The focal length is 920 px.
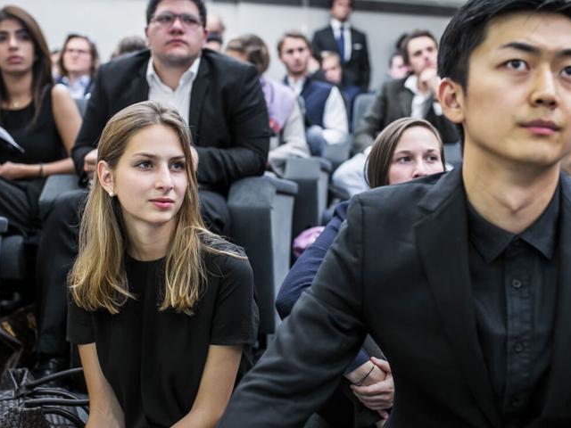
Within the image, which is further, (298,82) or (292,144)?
(298,82)

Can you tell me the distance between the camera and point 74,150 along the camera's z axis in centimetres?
296

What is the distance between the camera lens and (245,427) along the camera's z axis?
118 centimetres

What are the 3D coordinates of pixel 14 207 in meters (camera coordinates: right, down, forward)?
(-0.88, -0.02, 2.97)

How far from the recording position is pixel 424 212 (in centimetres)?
121

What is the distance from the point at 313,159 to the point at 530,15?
2.55 m

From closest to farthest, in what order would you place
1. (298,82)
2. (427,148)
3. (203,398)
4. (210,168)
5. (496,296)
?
1. (496,296)
2. (203,398)
3. (427,148)
4. (210,168)
5. (298,82)

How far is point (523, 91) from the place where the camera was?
1.11 metres

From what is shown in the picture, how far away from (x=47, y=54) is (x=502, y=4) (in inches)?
99.4

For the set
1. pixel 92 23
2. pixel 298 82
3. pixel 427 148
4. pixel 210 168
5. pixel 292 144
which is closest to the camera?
pixel 427 148

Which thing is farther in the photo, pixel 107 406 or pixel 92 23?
pixel 92 23

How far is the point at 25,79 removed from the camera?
3337 millimetres

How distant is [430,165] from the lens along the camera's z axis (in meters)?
2.23

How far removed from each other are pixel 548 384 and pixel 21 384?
1309 millimetres

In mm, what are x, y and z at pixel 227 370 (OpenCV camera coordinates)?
(-117, 313, 1837)

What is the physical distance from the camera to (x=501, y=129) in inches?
44.4

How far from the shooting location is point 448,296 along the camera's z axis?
3.80ft

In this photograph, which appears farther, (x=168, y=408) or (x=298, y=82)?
(x=298, y=82)

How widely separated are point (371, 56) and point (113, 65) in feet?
17.7

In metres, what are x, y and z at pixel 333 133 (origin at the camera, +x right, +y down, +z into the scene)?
(0.25, -0.43, 4.90)

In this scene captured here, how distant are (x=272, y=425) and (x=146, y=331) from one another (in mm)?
737

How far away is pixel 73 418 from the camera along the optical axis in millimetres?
1925

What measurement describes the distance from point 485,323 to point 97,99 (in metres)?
2.07
